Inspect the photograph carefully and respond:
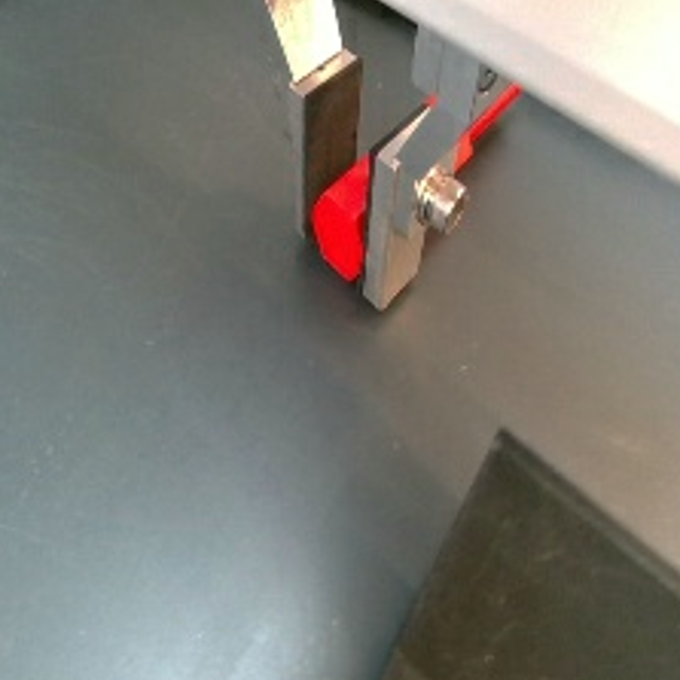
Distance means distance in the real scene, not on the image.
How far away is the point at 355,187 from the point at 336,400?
2.07 inches

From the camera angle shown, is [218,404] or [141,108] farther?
[141,108]

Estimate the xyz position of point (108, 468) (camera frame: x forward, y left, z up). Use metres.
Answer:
(0.120, 0.059, -0.025)

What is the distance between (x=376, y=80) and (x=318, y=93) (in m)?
0.076

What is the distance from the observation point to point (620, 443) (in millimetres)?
131

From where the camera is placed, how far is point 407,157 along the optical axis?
117mm

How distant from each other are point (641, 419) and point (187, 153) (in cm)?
16.2

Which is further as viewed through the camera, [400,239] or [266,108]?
[266,108]

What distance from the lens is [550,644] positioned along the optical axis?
3.35 inches

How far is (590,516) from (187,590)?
84 mm

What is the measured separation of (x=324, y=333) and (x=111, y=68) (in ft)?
0.456

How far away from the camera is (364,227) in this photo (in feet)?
0.485

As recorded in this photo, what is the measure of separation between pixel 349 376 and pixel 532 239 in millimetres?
77

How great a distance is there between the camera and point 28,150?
173 mm

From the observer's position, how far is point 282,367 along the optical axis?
13.6 centimetres

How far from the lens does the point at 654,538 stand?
0.391ft

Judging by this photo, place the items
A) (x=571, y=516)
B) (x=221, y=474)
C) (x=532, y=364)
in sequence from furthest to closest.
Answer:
(x=532, y=364), (x=221, y=474), (x=571, y=516)

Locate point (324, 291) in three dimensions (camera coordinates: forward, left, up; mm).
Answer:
(149, 5, 11)

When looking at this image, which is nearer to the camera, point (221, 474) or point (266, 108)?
point (221, 474)

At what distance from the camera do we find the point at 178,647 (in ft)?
0.336

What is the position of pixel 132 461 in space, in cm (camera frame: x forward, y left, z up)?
(12.1, 5.3, -2.4)

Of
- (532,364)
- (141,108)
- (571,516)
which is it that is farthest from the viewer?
(141,108)

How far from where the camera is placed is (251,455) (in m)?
0.123
